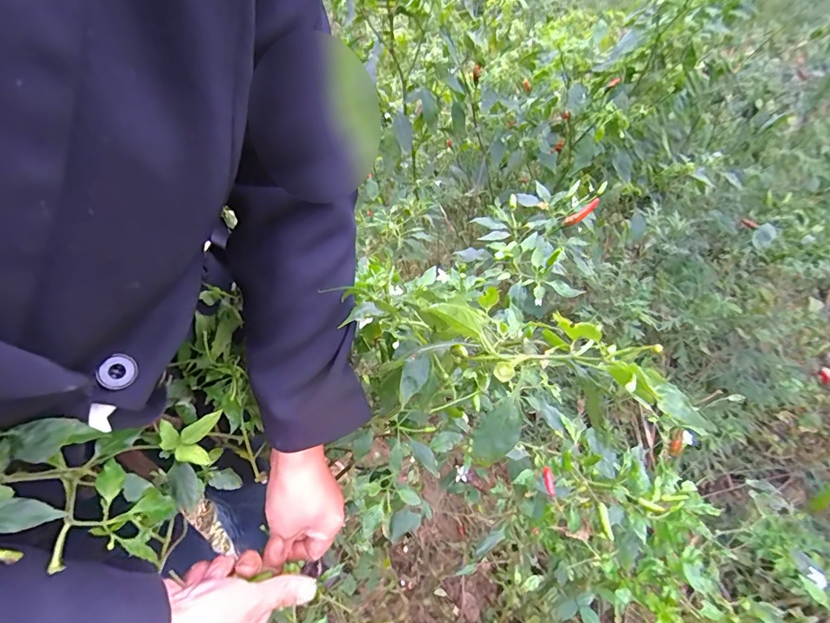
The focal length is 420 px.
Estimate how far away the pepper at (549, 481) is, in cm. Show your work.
Edges: (546, 465), (551, 497)
True size: about 3.0 cm
Size in pixels = sqrt((551 - 546)^2 + (497 - 465)^2) = 32 px
Distance from the camera = focal length * true size / size in pixels = 420 * 3.0 / 32 = 39.4 cm
